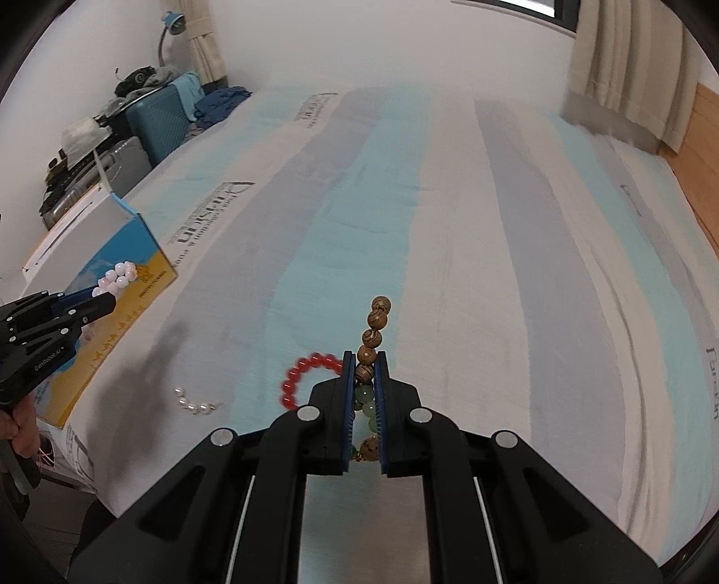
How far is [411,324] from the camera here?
0.939 feet

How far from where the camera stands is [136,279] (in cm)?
27.7

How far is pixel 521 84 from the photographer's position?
0.701m

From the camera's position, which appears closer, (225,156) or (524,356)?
(524,356)

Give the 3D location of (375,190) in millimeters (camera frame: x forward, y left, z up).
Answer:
(460, -15, 179)

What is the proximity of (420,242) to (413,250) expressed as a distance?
0.020 m

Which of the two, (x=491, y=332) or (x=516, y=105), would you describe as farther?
(x=516, y=105)

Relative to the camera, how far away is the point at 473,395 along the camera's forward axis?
0.233 m

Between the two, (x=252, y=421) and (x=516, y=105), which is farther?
(x=516, y=105)

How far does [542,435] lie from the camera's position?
0.659ft

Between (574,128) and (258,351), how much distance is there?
46.73 inches

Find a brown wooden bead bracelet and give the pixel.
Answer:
[373, 335]

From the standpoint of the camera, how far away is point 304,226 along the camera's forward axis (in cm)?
40.0

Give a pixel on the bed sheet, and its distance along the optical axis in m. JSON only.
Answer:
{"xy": [472, 225], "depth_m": 0.397}

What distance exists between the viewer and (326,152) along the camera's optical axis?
0.571 meters

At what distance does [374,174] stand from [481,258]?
0.272 meters

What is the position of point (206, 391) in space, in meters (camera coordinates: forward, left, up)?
(0.241, 0.166, -0.103)

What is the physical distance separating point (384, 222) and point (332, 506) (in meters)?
0.362

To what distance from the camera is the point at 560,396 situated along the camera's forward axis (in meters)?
0.221
